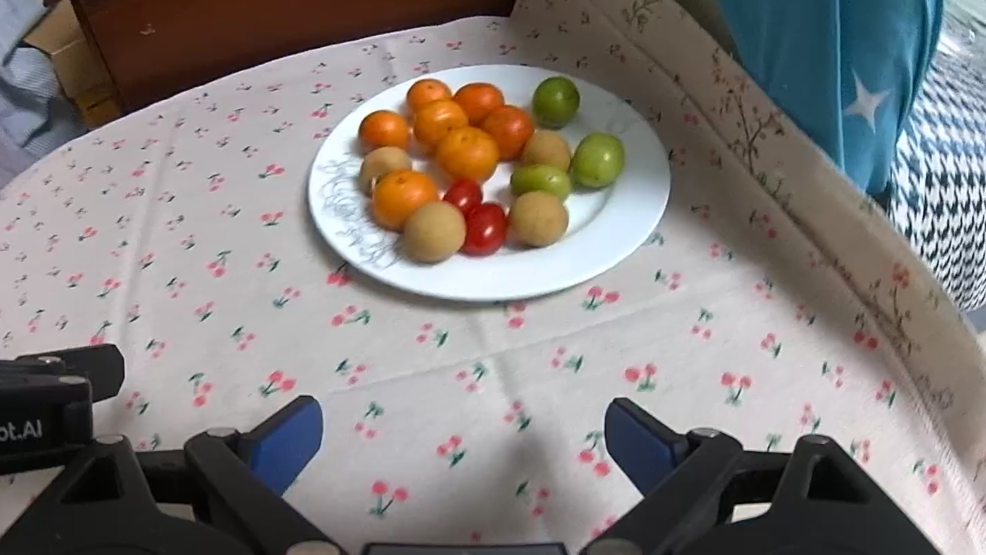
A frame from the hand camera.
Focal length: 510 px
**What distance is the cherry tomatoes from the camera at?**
~24.1 cm

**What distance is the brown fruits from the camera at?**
~22.9 cm

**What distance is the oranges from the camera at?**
~26.4 cm

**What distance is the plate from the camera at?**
~23.9 cm

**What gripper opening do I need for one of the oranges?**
~3.3 cm

